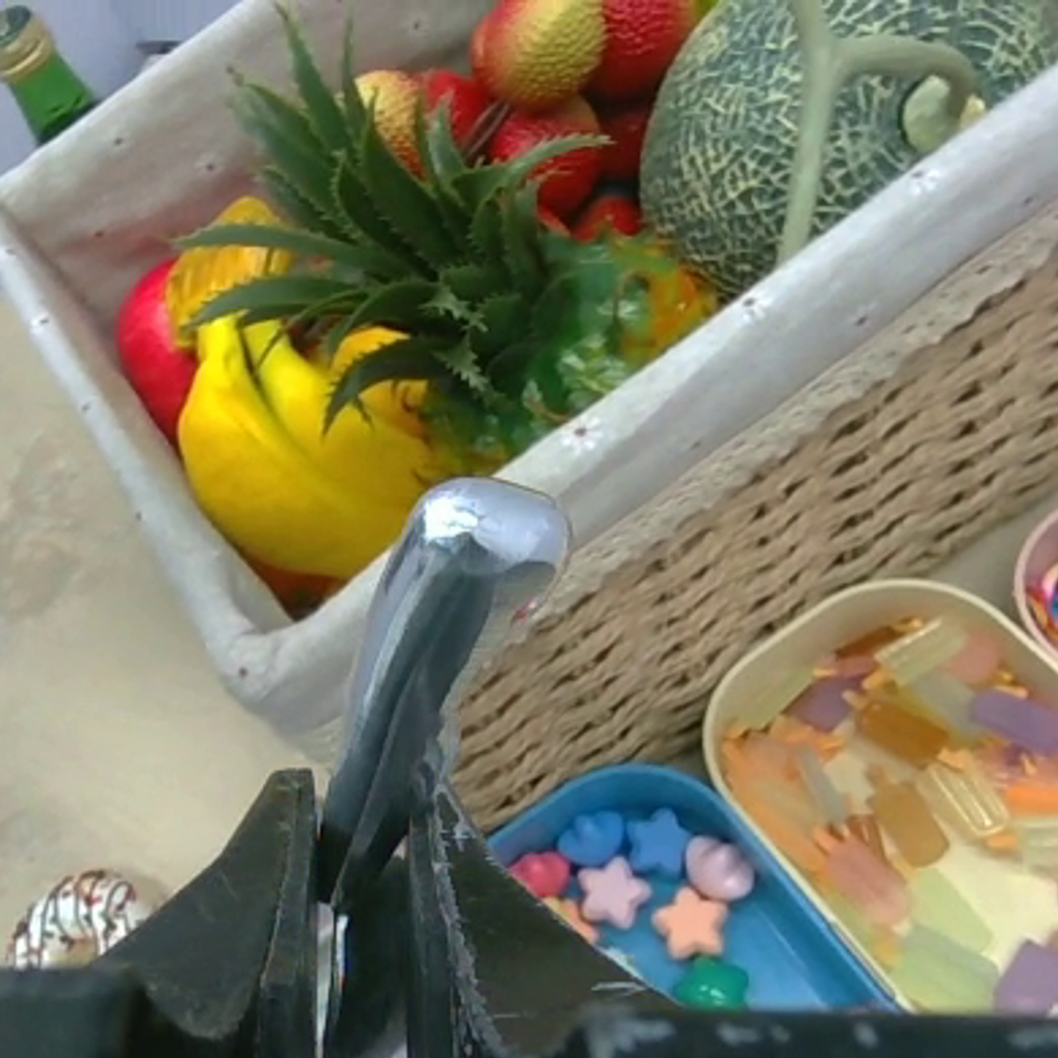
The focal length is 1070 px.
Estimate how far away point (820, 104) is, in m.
0.24
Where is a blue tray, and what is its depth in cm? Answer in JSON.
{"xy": [782, 942], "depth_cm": 33.5}
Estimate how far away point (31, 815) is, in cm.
47.7
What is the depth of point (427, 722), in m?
0.11
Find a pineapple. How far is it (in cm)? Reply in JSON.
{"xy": [519, 324], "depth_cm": 27.4}
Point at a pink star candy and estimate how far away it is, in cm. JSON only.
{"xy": [693, 921], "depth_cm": 33.9}
